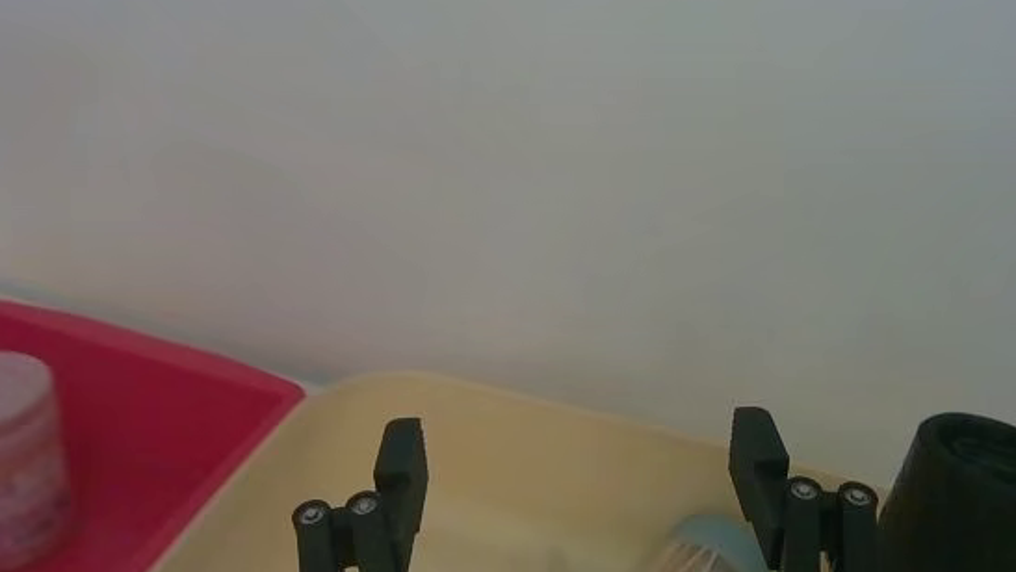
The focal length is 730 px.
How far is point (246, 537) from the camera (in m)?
0.29
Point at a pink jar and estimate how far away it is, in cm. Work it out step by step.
Pixel: (12, 498)
Edges: (11, 353), (11, 569)
Size in the image = 569 - 353 = 216 px
True size: about 9.1 cm
Distance from the camera = focal length * true size / size in the image = 730 * 9.1 / 216 = 30.8 cm
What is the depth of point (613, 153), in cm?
34.3
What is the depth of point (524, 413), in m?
0.34
